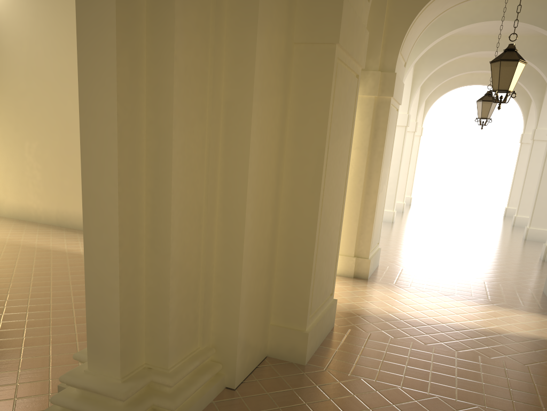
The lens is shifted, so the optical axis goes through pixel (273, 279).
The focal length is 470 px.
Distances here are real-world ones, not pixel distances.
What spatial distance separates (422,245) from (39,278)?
408 inches

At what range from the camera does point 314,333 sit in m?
5.89

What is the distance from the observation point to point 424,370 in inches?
230

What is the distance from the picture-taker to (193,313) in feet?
14.9

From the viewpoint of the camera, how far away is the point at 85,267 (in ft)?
12.8

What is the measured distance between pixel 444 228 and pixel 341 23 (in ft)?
46.8

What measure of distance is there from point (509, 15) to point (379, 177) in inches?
275

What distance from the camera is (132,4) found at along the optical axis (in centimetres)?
340

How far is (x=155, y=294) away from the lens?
13.6ft

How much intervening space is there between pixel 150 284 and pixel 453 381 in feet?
12.3

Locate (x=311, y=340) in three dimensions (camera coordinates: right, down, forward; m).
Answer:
(0.47, 0.74, 5.79)

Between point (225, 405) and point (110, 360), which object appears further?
point (225, 405)

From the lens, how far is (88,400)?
4049 mm

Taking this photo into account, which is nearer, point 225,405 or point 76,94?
point 225,405

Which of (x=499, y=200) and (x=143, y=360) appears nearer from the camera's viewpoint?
(x=143, y=360)

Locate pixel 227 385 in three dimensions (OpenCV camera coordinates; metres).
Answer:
(-0.49, 1.12, 5.01)

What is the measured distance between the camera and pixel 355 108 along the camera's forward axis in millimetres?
6107

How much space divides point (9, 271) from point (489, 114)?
11028 mm

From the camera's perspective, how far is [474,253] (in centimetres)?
1348

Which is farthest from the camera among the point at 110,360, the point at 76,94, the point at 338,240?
the point at 76,94

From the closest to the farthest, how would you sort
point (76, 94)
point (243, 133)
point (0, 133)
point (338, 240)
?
point (243, 133) → point (338, 240) → point (76, 94) → point (0, 133)

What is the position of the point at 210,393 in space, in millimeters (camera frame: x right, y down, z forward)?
(-629, 1128, 4688)

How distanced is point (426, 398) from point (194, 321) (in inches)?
105
